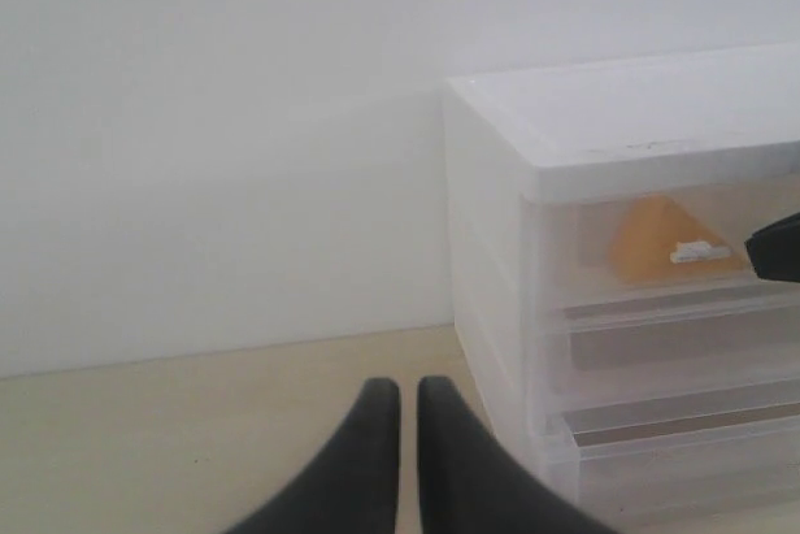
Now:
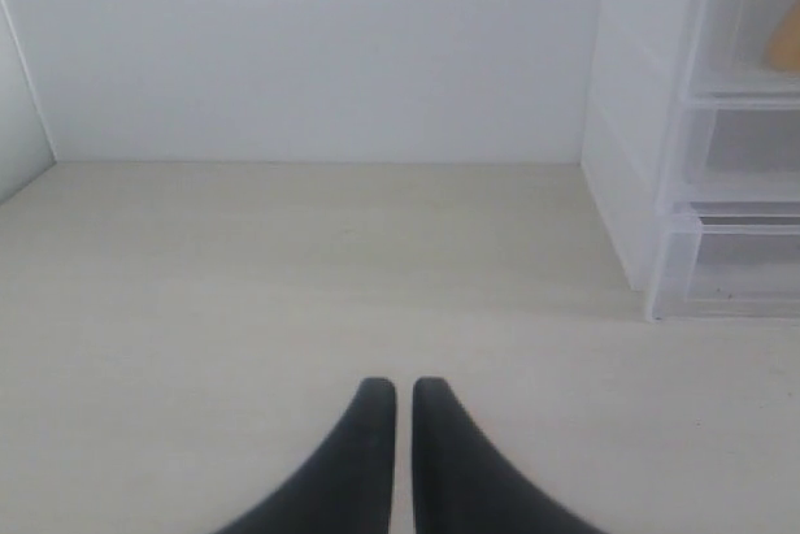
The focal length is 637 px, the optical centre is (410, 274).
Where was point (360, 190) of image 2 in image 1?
[216, 394]
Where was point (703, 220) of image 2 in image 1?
[577, 439]
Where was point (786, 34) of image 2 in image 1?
[626, 246]
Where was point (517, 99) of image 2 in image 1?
[379, 274]
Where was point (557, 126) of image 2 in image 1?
[425, 295]
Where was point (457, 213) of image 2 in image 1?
[326, 415]
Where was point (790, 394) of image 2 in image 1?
out of view
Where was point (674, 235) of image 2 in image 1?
[551, 460]
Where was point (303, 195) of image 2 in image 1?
[148, 411]
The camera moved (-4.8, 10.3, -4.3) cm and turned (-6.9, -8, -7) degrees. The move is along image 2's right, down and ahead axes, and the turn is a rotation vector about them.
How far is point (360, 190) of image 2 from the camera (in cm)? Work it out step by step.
Same point in image 1: (216, 394)
Lens distortion: small
Corrected for the turn = (216, 394) rotated by (6.9, 8, 7) degrees = (304, 295)
Disparity in y = 295 - 190 = 105 px
Pixels from centre = 295 - 274 = 21 px
Depth = (focal length * move down - pixels from centre * move ahead) / disparity = (637 * 10.3 - 21 * (-4.3)) / 105 = (6561.1 - (-90.3)) / 105 = 6651.4 / 105 = 63.3 cm
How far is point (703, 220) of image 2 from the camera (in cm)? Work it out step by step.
Same point in image 1: (577, 439)
Lens distortion: small
Corrected for the turn = (577, 439) rotated by (6.9, 8, 7) degrees = (653, 390)
Disparity in y = 390 - 220 = 170 px
Pixels from centre = 390 - 274 = 116 px
Depth = (focal length * move down - pixels from centre * move ahead) / disparity = (637 * 10.3 - 116 * (-4.3)) / 170 = (6561.1 - (-498.8)) / 170 = 7059.9 / 170 = 41.5 cm
